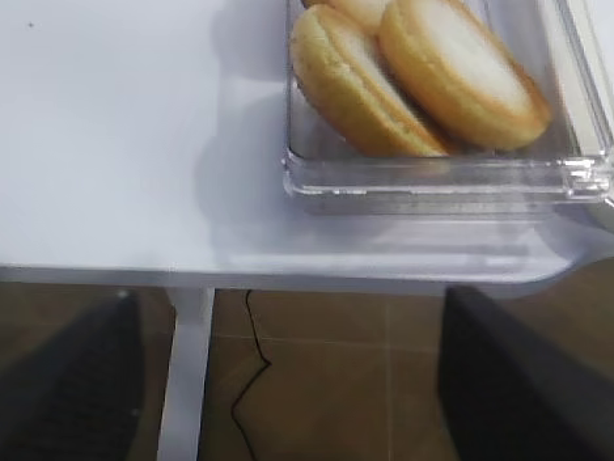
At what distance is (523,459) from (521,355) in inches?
0.53

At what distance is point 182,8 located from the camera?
14.86 inches

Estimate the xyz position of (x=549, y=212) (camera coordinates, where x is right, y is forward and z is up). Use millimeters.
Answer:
(109, 295, 8)

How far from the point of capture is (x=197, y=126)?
33.2 cm

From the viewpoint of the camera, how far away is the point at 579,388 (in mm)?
83

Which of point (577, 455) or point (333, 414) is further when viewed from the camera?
point (333, 414)

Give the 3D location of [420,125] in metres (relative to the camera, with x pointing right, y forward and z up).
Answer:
(0.047, 0.269, 0.044)

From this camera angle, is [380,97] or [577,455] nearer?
[577,455]

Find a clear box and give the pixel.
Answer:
[453,177]

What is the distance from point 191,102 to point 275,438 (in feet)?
2.711

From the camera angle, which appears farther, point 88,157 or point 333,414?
point 333,414

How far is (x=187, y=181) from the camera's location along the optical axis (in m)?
0.315

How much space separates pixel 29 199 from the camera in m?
0.308

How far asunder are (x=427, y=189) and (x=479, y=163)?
0.023 meters

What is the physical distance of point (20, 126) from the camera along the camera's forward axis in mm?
331

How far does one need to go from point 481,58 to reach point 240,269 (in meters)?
0.148

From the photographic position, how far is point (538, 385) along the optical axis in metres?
0.084

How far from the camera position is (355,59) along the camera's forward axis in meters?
0.257
